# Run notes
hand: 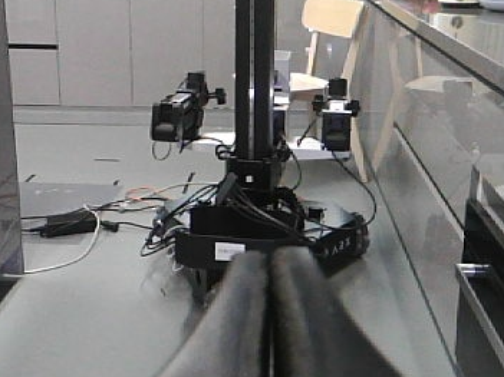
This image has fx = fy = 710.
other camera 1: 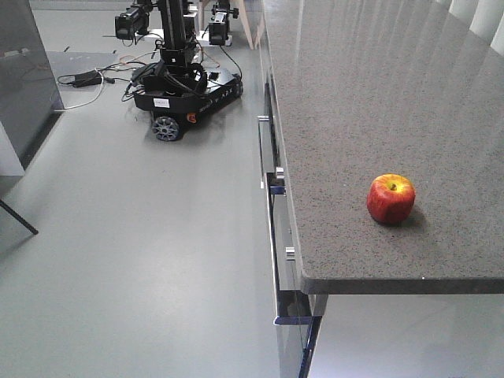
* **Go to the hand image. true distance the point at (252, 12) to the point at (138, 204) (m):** 1.12
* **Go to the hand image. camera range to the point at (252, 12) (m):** 2.01
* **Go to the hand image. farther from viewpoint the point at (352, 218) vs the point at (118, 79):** point at (118, 79)
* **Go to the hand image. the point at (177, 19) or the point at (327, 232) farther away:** point at (177, 19)
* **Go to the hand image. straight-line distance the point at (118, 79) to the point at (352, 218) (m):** 2.18
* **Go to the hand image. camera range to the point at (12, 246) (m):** 2.22
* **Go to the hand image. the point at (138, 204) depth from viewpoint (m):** 2.87
